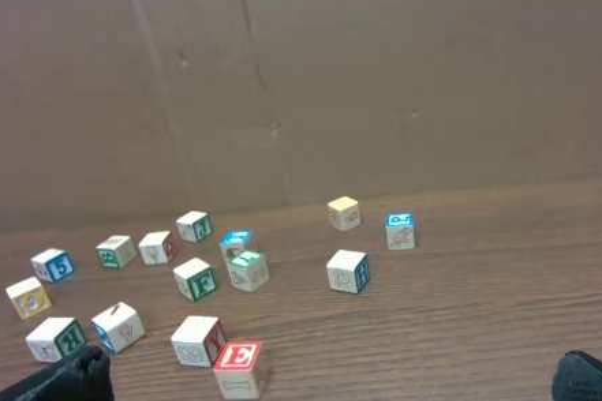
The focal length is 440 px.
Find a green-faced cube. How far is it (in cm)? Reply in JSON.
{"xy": [193, 273], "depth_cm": 45.5}
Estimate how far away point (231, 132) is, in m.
0.61
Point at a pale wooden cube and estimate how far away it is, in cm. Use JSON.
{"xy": [199, 340], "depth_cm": 36.0}
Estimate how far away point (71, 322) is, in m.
0.40
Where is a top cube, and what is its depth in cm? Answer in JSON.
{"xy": [344, 217], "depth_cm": 54.7}
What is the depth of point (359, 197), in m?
0.63
